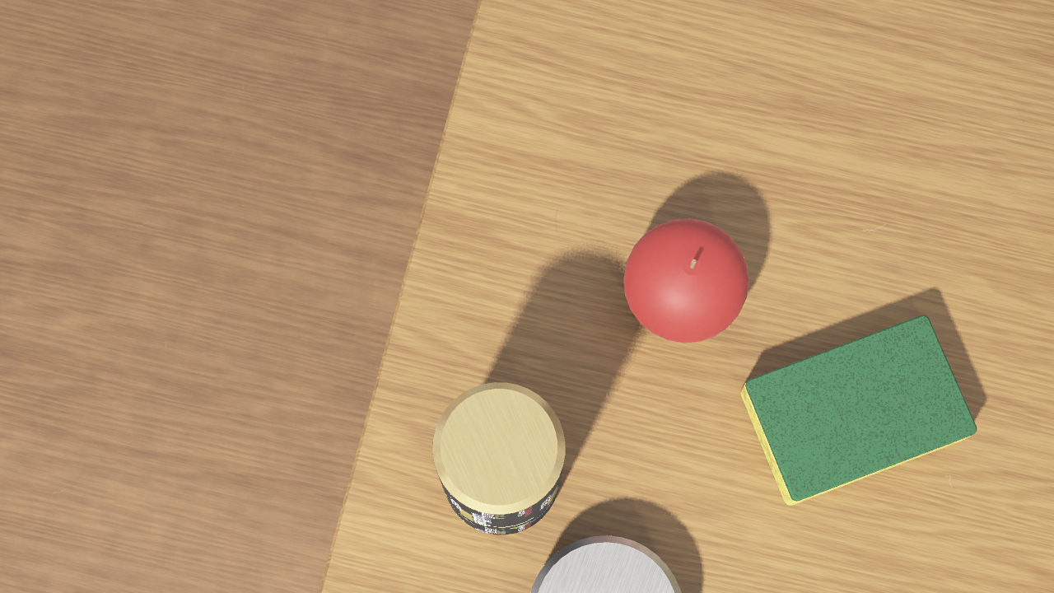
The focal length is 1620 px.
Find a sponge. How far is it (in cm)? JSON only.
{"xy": [857, 409], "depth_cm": 90.1}
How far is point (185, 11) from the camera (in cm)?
188.5
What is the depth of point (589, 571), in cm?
87.3
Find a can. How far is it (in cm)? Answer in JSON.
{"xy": [500, 457], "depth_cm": 80.0}
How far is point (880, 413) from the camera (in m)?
0.90
